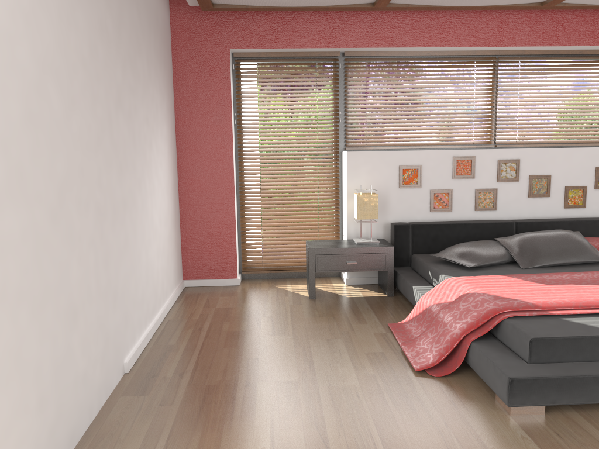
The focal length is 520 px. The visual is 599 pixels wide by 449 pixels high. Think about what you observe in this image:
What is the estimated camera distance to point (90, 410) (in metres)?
2.34

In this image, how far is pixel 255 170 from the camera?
15.8ft

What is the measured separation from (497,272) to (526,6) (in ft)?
7.41

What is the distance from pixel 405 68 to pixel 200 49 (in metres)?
1.87

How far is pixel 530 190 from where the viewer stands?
15.4 feet

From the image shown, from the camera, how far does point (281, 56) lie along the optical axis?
184 inches

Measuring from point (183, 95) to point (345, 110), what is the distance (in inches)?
57.7

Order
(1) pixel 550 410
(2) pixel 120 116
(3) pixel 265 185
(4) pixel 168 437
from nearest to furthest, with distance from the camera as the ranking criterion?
(4) pixel 168 437, (1) pixel 550 410, (2) pixel 120 116, (3) pixel 265 185

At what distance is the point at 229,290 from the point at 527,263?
2.45 metres

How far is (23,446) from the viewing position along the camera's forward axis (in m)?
1.72

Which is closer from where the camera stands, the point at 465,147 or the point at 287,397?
the point at 287,397

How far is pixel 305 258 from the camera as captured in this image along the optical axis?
5.02 metres

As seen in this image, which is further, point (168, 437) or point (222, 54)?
point (222, 54)

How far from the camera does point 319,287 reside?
465 cm

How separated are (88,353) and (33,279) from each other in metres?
0.64

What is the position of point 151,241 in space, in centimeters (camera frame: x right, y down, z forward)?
(-102, 12, 358)

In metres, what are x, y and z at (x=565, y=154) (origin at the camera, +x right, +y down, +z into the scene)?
(2.39, -0.63, 4.67)

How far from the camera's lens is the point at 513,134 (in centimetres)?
490

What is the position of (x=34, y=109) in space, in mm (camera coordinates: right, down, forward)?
(-948, -412, 1859)

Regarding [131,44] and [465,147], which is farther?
[465,147]

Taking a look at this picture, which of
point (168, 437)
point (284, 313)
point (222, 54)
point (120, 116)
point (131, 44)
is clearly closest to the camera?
point (168, 437)

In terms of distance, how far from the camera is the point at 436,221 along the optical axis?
4.56 meters

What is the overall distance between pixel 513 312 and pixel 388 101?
262 cm
